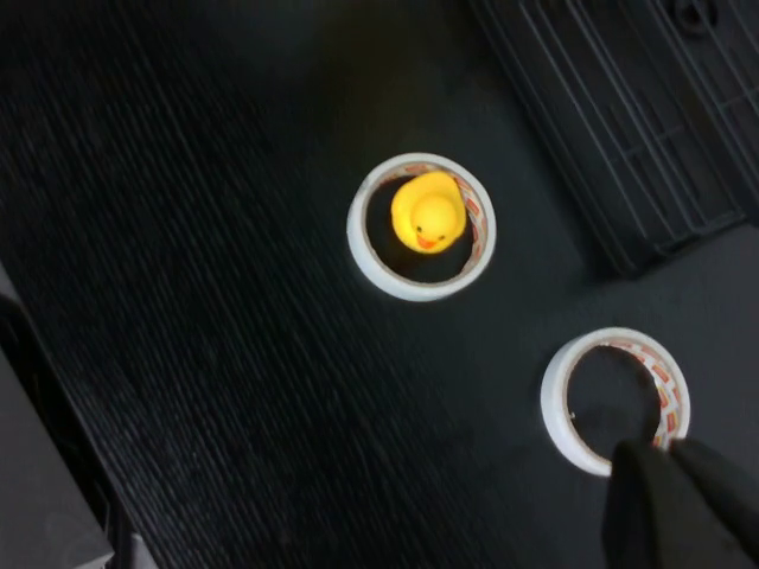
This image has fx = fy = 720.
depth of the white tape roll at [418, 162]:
18.4 inches
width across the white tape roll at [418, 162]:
3.8 inches
